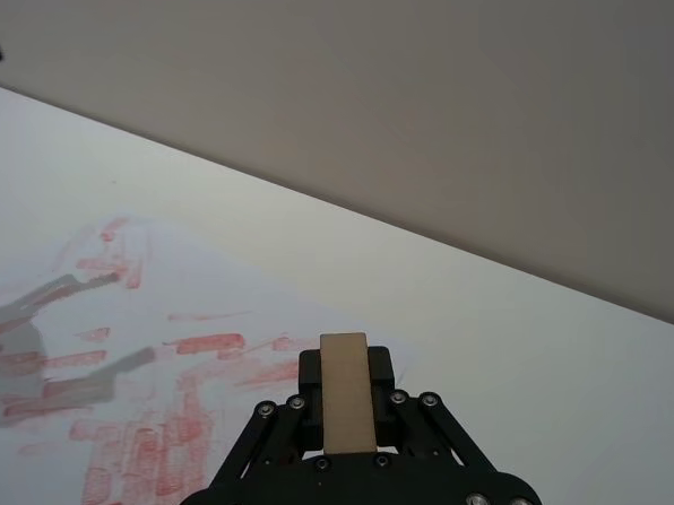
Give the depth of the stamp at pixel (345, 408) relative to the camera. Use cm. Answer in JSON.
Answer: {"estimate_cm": 14.5}
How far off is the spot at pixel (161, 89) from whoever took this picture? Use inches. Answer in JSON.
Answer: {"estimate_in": 18.7}
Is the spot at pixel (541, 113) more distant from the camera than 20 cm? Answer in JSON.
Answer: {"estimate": true}
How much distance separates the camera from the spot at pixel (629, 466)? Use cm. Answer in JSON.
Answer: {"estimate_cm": 24.2}
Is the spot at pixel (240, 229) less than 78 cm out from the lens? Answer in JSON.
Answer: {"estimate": true}
